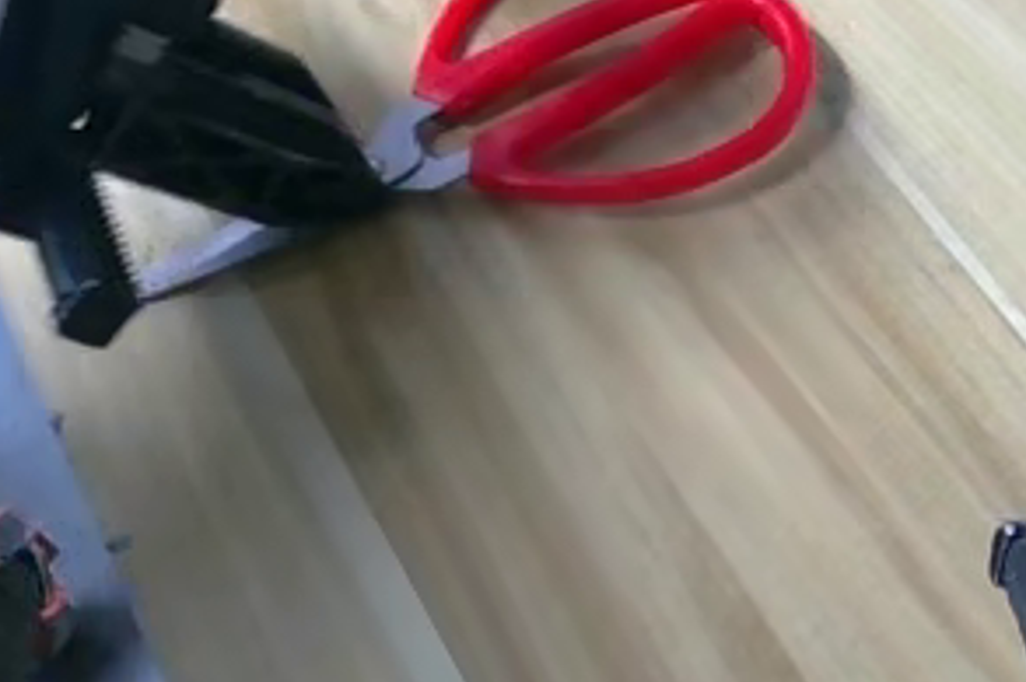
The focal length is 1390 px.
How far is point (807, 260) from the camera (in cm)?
30.1
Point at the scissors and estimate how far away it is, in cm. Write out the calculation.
Pixel: (460, 82)
Edges: (425, 47), (810, 47)
Apparent size = 810 - 425 = 385 px
True size ≈ 8.9 cm
Depth = focal length · true size / apparent size = 1390 · 8.9 / 385 = 32.1 cm
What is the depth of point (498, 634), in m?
0.28
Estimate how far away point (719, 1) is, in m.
0.32
